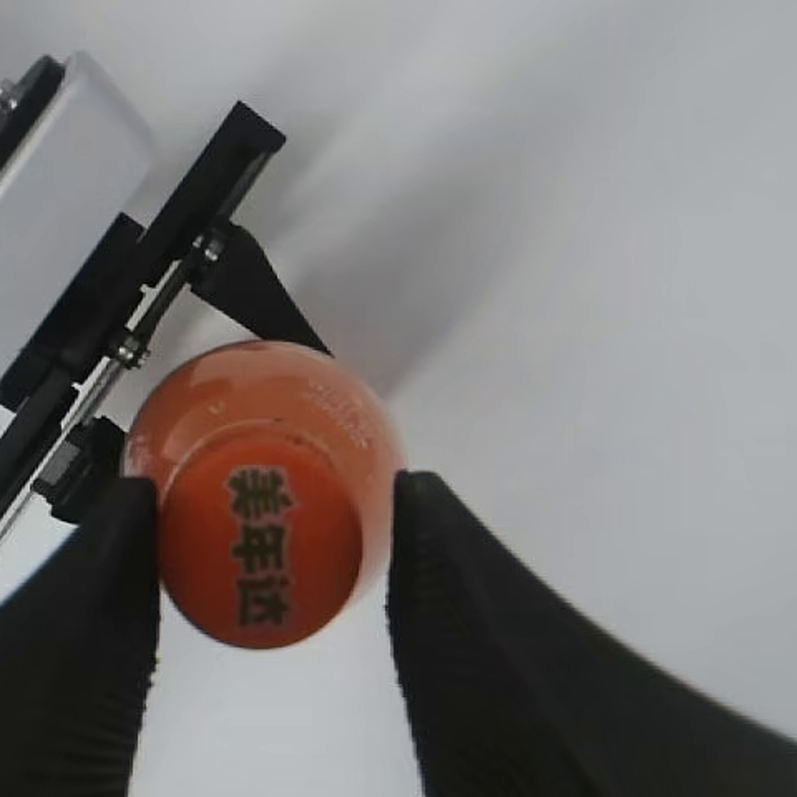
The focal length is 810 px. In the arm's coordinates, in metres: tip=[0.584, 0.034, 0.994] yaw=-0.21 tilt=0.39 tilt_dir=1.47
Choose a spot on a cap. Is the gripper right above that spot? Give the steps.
Cap: at (268, 548)
Spot straight below the gripper: (278, 538)
Offset right in the picture ~ -0.001 m
Offset up in the picture ~ 0.000 m
Picture right, in the arm's axes = (cos(yaw), sin(yaw)) = (cos(-0.21), sin(-0.21)) = (0.978, -0.208)
Picture up, in the arm's axes = (-sin(yaw), cos(yaw)) = (0.208, 0.978)
Move = offset right * picture right + offset up * picture up = -0.001 * (0.978, -0.208) + 0.000 * (0.208, 0.978) = (-0.001, 0.000) m
Goal = tip + move = (0.584, 0.034) + (-0.001, 0.000) = (0.583, 0.034) m
Distance to move = sqrt((-0.001)**2 + 0.000**2) = 0.001 m
Lined up (within 0.02 m)? 0.001 < 0.02, so yes
